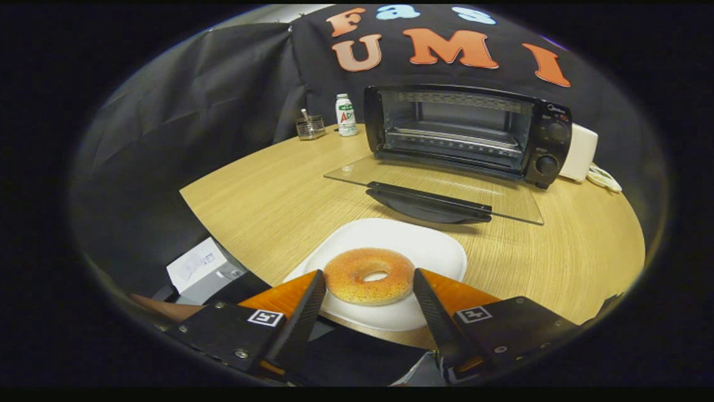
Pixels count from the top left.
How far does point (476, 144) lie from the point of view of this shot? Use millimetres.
Point (476, 144) sits about 293 millimetres away.
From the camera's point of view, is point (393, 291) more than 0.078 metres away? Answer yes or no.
Yes.
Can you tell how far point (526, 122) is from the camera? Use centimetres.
It's about 21.1 centimetres away.
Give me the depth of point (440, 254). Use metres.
I'd say 0.176 metres.
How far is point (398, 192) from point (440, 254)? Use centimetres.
Just about 8.6 centimetres.
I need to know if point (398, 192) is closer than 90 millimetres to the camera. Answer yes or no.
No.
